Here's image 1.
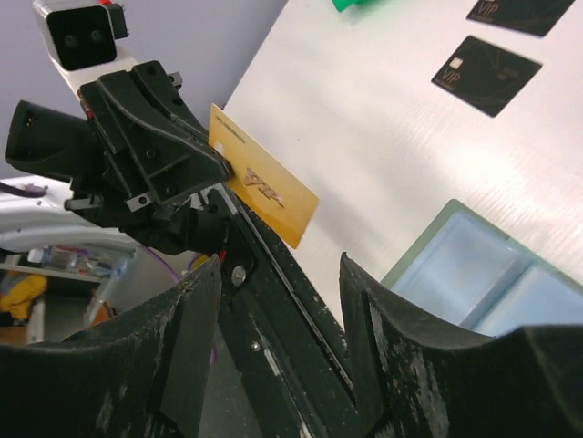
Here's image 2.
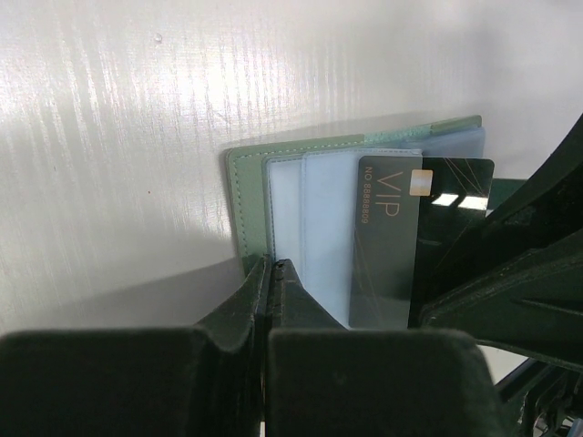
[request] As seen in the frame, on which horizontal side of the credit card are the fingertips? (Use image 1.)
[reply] Left.
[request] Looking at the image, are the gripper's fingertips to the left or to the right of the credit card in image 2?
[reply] Left.
